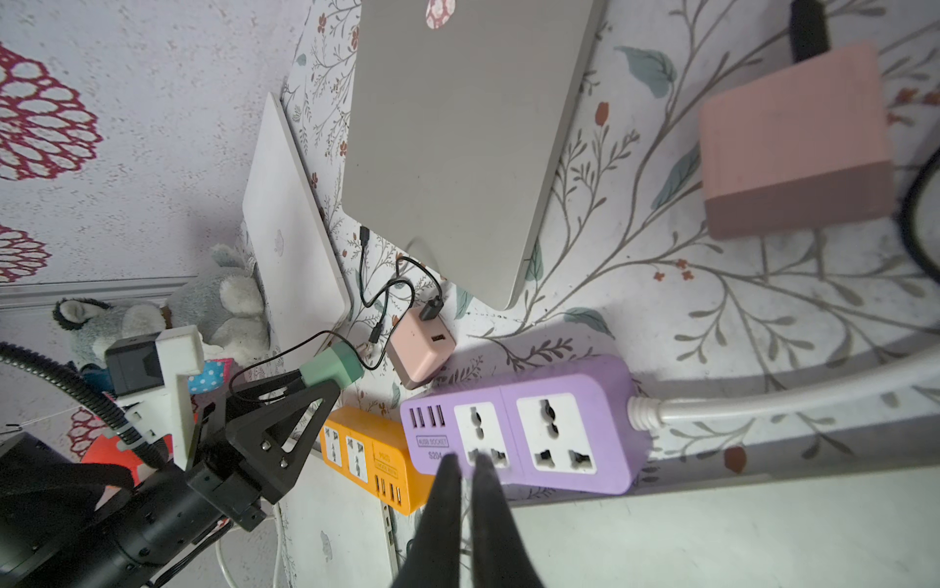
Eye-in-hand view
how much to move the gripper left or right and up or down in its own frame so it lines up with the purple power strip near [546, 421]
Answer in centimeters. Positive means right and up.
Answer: [4, -4]
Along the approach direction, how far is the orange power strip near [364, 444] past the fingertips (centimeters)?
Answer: 14
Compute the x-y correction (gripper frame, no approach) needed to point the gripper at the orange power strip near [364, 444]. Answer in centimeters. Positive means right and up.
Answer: [-9, -16]
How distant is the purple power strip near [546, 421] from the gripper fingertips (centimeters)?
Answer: 8
